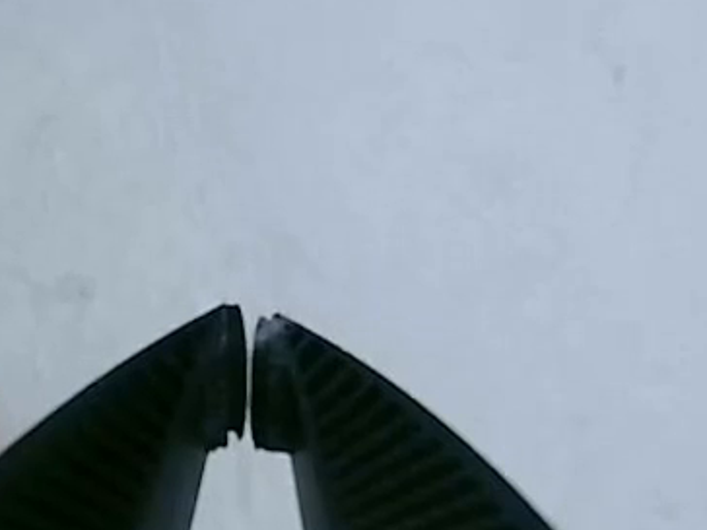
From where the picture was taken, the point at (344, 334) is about 268 mm away.
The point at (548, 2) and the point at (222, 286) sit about 160 mm from each other.
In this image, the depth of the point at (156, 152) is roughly 296 mm.
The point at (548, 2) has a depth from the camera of 326 mm.
